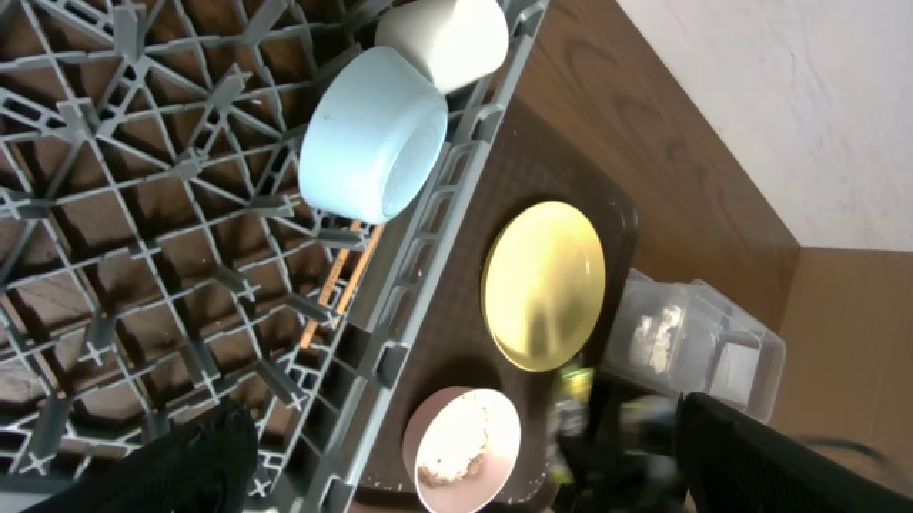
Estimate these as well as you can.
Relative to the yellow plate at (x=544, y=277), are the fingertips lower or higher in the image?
lower
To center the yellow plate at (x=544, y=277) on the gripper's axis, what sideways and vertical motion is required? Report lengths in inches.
right by 3.7 inches, down by 6.9 inches
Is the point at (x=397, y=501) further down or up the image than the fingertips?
down
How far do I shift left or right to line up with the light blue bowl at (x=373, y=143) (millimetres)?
left by 49 millimetres
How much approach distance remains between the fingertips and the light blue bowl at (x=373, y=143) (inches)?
7.6 inches
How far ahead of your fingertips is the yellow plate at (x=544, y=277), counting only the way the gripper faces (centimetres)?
38.4 centimetres
